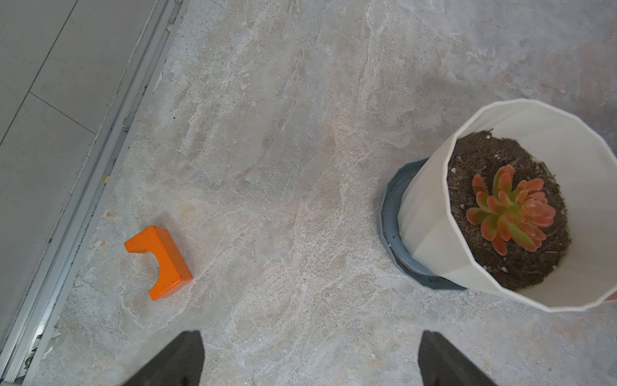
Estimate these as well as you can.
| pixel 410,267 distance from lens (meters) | 0.281 |
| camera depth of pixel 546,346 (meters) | 0.278 |
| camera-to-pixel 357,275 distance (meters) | 0.284 |
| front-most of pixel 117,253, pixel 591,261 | pixel 591,261 |
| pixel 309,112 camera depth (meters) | 0.324 |
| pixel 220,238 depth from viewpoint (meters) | 0.285 |
